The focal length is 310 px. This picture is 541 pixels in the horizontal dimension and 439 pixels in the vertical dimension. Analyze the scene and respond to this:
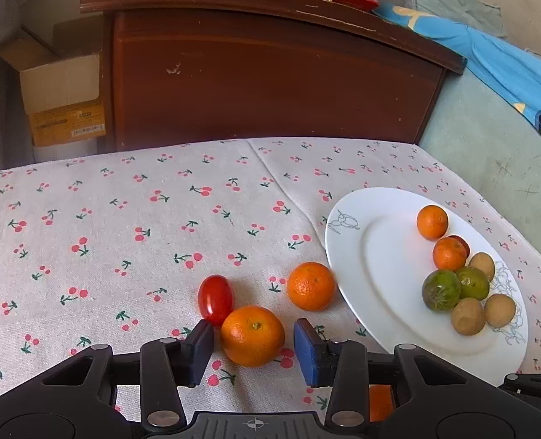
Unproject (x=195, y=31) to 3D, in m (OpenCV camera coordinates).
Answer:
(-0.070, -0.184, 0.260)

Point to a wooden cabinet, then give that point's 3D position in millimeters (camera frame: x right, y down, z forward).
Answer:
[273, 78], at (4, -155, 321)

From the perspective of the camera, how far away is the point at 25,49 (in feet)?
1.191

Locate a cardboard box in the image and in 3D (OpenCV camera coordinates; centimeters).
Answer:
(62,99), at (-28.2, -17.4, 34.3)

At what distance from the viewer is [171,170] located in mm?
265

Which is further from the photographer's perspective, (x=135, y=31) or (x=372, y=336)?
(x=135, y=31)

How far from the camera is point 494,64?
1.029ft

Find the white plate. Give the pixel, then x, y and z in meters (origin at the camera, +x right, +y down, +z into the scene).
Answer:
[382, 297], at (0.076, 0.051, 0.197)

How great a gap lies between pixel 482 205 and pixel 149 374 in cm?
42.6

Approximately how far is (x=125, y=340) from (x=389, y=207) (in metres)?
0.239

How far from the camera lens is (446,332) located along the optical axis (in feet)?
0.603

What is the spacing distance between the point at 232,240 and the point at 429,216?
169 millimetres

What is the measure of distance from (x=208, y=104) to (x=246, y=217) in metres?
0.153

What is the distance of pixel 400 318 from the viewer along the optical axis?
0.608 ft

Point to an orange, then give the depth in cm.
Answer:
(253, 336), 14.2 cm

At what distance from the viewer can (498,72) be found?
0.310 m

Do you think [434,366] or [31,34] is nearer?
[434,366]

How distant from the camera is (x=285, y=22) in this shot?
0.278 meters

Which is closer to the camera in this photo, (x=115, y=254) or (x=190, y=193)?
(x=115, y=254)

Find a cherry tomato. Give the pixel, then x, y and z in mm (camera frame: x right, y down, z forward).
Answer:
(215, 299), at (-29, 42, 161)

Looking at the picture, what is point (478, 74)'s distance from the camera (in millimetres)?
346

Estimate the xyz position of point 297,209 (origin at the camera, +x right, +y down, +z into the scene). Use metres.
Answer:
(0.022, -0.008, 0.254)
